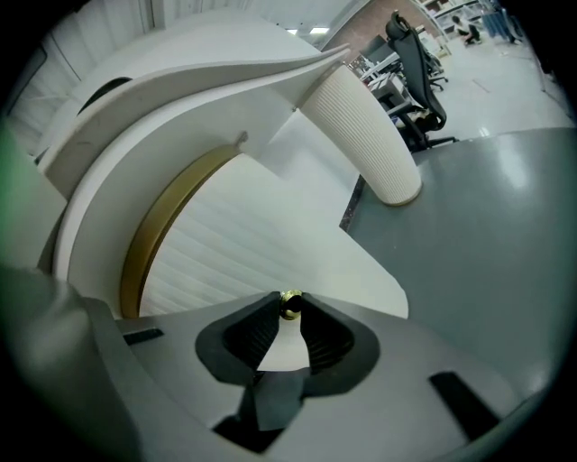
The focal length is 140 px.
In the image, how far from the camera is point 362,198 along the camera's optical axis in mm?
912

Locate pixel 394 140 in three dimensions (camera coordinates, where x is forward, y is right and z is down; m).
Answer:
(0.437, 0.453, -0.393)

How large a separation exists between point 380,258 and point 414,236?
0.192 m

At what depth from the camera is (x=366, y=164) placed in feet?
1.816

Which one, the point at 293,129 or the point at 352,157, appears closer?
the point at 352,157

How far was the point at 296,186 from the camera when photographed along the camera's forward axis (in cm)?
72.5

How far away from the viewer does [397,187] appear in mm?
569

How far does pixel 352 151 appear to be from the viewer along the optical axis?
528mm

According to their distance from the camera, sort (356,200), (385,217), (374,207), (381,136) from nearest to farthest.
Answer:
1. (381,136)
2. (385,217)
3. (374,207)
4. (356,200)

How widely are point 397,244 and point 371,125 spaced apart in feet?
1.786

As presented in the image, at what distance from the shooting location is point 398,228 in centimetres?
58.7

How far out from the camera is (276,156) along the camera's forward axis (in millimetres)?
670

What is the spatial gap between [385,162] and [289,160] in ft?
1.590

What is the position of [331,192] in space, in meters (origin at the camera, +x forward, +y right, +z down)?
(0.835, 0.266, -0.245)

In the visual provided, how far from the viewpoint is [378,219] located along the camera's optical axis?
72.3cm

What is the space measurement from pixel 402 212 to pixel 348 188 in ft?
1.343

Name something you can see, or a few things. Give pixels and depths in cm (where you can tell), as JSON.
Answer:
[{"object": "gold band", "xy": [158, 226]}, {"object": "white ribbed leg", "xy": [365, 136], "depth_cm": 44.9}]

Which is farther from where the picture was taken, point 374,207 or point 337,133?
point 374,207
